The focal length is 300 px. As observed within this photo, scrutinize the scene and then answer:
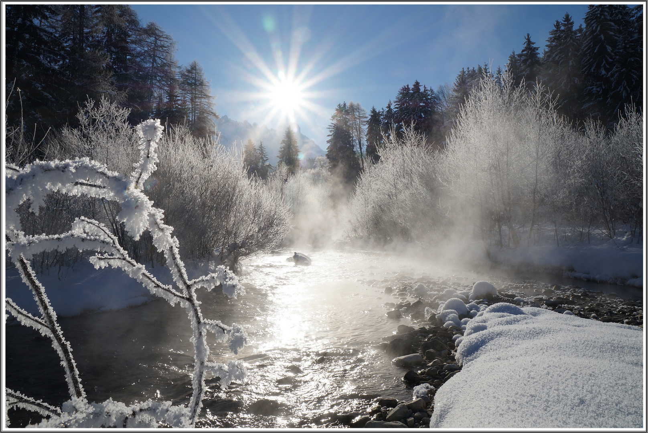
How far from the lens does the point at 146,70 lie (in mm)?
18859

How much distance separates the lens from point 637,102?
18.5 m

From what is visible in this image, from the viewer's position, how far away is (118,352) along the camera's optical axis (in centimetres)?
467

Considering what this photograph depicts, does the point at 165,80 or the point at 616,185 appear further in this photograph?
the point at 165,80

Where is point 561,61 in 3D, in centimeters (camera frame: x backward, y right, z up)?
(-2278, 1824, 1193)

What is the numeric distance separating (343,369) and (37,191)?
4013 millimetres

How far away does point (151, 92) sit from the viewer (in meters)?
19.1

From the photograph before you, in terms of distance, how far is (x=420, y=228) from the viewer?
50.2 feet

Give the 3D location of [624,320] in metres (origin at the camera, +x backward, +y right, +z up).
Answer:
(-5.30, 5.36, -1.86)

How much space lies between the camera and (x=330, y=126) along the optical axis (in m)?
38.0

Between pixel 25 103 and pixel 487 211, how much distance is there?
1964 centimetres

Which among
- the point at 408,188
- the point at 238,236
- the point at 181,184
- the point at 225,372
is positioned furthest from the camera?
the point at 408,188

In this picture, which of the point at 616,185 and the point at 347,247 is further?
the point at 347,247

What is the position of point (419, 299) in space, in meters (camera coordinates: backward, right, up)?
(-7.33, 2.35, -2.05)

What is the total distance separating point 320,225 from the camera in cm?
2848

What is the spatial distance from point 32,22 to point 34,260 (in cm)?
1228

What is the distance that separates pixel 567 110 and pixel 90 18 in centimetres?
3150

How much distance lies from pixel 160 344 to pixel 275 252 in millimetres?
12430

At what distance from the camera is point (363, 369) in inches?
162

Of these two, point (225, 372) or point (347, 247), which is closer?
point (225, 372)

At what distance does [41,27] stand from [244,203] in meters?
12.5

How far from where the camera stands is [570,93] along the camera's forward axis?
73.0 feet

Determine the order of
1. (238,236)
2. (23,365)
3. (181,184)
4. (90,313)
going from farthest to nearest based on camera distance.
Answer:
1. (238,236)
2. (181,184)
3. (90,313)
4. (23,365)
